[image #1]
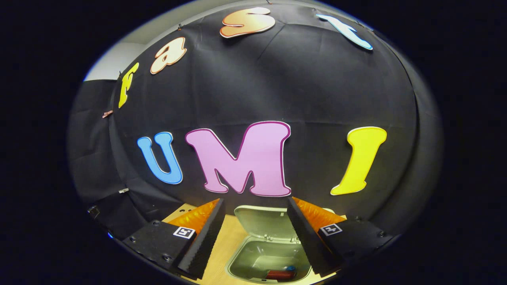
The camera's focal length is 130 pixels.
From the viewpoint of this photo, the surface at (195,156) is 446mm away.
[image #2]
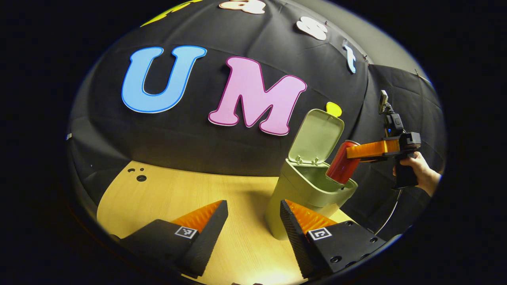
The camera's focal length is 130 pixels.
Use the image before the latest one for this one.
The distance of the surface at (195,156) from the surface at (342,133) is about 503mm.
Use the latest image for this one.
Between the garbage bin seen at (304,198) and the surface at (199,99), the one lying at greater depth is the surface at (199,99).
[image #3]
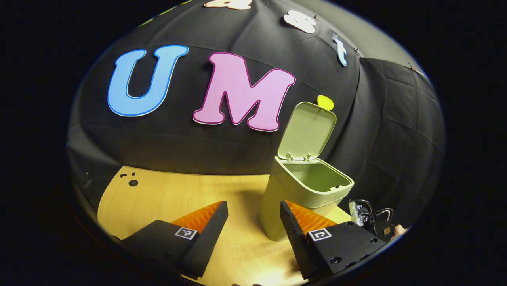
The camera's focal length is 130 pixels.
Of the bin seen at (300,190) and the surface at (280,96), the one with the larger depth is the surface at (280,96).
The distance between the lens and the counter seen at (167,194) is 401mm.
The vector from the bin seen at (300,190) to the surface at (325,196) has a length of 54mm.
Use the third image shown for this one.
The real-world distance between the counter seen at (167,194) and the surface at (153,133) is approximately 289mm.
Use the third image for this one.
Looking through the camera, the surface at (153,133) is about 378mm away.
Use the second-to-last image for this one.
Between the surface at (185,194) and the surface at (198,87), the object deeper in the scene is the surface at (185,194).
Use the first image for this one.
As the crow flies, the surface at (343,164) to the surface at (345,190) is 151mm.
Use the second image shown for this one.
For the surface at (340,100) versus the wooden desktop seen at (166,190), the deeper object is the surface at (340,100).
